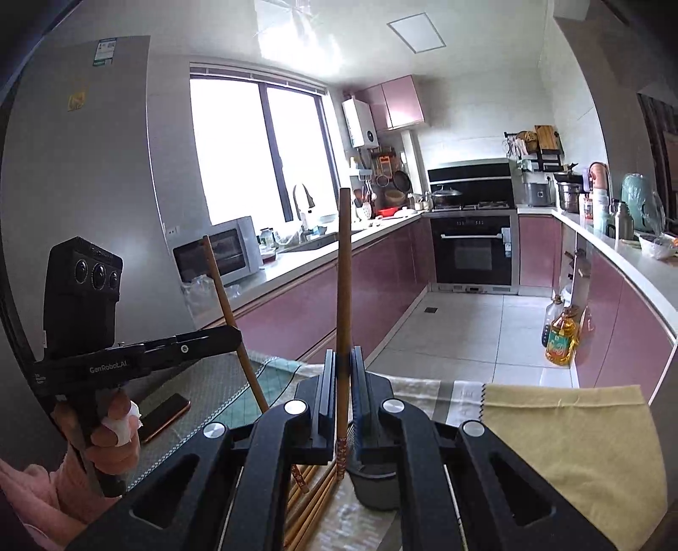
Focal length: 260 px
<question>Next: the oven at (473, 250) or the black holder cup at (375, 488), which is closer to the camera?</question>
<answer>the black holder cup</answer>
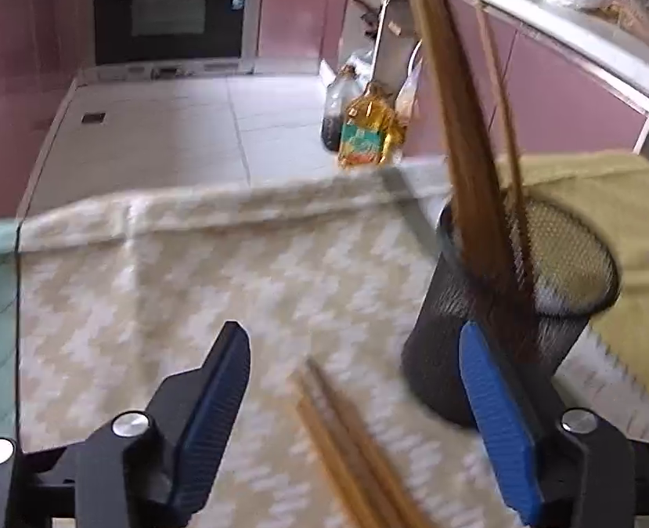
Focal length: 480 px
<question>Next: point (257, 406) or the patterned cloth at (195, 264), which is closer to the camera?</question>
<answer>point (257, 406)</answer>
